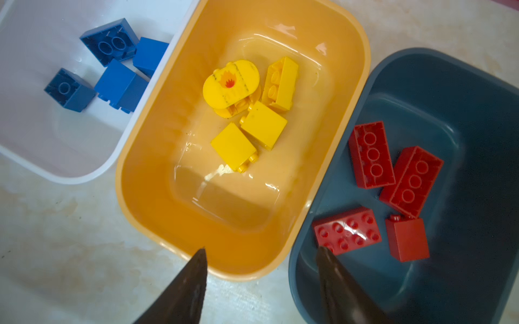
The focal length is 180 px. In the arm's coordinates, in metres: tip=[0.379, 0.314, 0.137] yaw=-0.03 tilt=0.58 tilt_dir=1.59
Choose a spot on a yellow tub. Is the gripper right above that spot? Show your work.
Yellow tub: pixel (135, 196)
Spot straight below the gripper: (263, 213)
Error right in the image ~ -0.116 m
Error up in the image ~ 0.023 m
Image right, in the arm's axes = (cos(yaw), sin(yaw)) = (cos(-0.03), sin(-0.03)) = (1.000, -0.030)
Image up, in the arm's axes = (-sin(yaw), cos(yaw)) = (0.030, 1.000)
Move = error right * image right + error up * image up = -0.116 * (1.000, -0.030) + 0.023 * (0.030, 1.000) = (-0.115, 0.026) m
New position = tip + move = (0.379, 0.314) + (-0.115, 0.026) = (0.264, 0.340) m
Length of the move = sqrt((-0.115)**2 + 0.026**2) = 0.118 m
Lined up (within 0.02 m)? 0.118 >= 0.02, so no
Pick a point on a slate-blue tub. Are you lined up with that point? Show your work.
Slate-blue tub: pixel (477, 83)
Spot straight below the gripper: (263, 213)
Error right in the image ~ 0.192 m
Error up in the image ~ 0.116 m
Image right, in the arm's axes = (cos(yaw), sin(yaw)) = (cos(-0.03), sin(-0.03)) = (1.000, -0.030)
Image up, in the arm's axes = (-sin(yaw), cos(yaw)) = (0.030, 1.000)
Move = error right * image right + error up * image up = 0.192 * (1.000, -0.030) + 0.116 * (0.030, 1.000) = (0.195, 0.110) m
New position = tip + move = (0.379, 0.314) + (0.195, 0.110) = (0.574, 0.424) m
Length of the move = sqrt(0.195**2 + 0.110**2) = 0.224 m
Lined up (within 0.02 m)? 0.224 >= 0.02, so no
